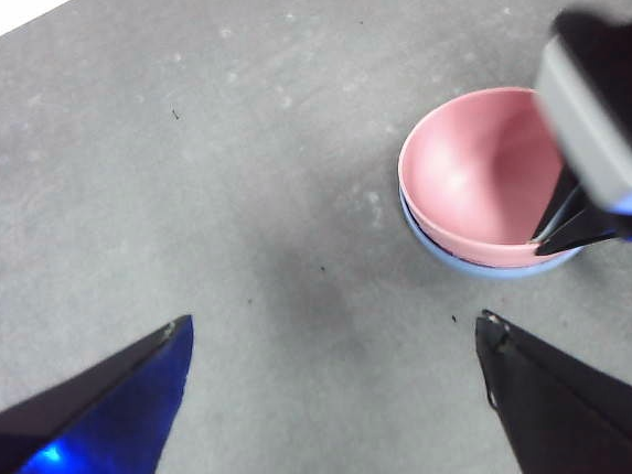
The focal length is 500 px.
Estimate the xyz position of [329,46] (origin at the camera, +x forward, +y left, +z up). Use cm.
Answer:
(57.0, -1.5, 21.8)

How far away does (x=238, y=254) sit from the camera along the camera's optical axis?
1.599 ft

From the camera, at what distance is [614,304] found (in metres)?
0.389

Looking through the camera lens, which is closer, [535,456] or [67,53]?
[535,456]

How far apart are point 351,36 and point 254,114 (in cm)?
14.3

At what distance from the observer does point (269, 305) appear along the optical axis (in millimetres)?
459

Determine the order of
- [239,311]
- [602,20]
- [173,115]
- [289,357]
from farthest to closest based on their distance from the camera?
[173,115] > [239,311] > [289,357] > [602,20]

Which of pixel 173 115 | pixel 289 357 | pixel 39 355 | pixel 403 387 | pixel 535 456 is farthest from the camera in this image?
pixel 173 115

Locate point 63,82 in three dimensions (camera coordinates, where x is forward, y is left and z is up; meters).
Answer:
(0.648, 0.320, 0.197)

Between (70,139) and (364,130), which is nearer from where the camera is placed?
(364,130)

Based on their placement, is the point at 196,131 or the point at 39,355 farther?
the point at 196,131

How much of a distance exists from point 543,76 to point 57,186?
532 mm

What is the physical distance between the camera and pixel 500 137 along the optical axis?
1.388 ft

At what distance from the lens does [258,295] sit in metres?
0.465

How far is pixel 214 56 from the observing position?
606 millimetres

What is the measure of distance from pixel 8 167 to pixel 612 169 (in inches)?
25.17

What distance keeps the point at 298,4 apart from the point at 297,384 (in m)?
0.447

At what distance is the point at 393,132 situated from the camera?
0.503 meters

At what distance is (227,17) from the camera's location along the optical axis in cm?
62.8

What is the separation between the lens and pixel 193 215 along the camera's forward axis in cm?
51.8

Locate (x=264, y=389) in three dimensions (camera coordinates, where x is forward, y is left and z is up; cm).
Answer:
(42.9, 4.4, -12.9)

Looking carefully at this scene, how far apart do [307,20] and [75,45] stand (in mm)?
315

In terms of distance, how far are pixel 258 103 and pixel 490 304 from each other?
329 mm
